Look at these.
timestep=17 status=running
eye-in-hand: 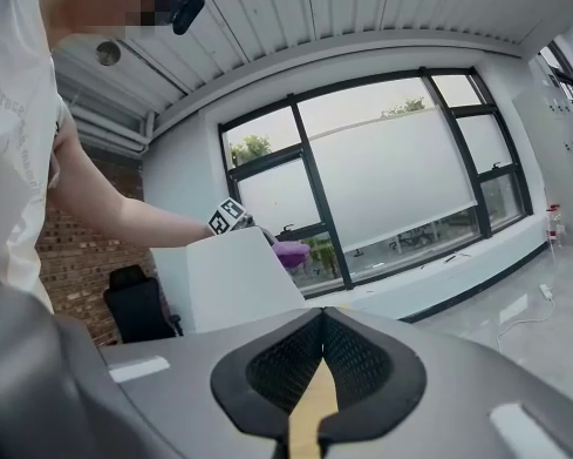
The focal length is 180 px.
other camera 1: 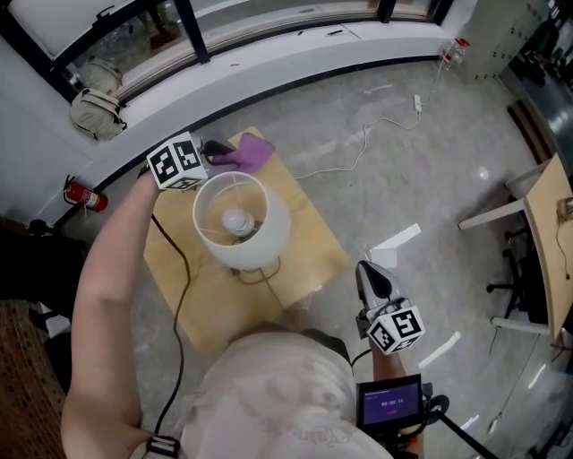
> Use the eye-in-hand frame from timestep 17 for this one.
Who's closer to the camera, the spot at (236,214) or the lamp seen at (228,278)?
the lamp seen at (228,278)
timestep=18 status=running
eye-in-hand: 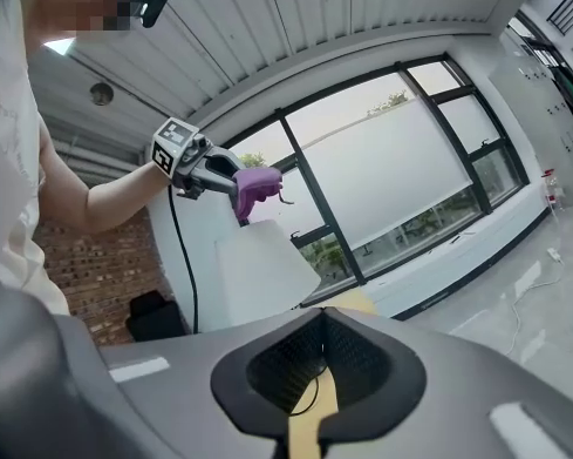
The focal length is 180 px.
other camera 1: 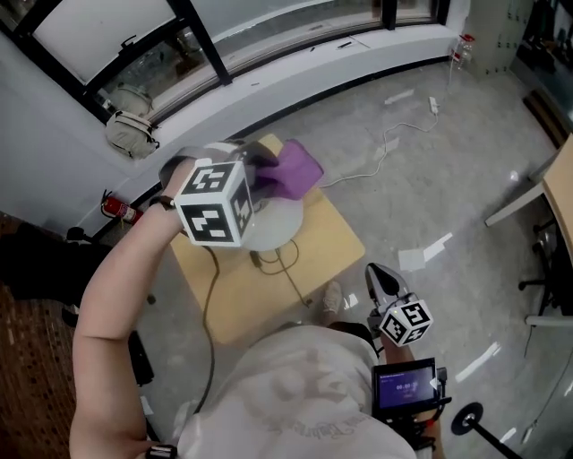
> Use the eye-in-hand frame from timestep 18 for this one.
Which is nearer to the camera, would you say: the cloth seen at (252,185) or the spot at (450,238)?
the cloth seen at (252,185)
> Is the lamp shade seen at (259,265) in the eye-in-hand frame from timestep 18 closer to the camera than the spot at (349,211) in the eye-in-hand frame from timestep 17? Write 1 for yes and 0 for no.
1
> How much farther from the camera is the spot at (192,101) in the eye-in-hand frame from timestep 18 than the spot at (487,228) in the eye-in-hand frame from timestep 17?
50 cm
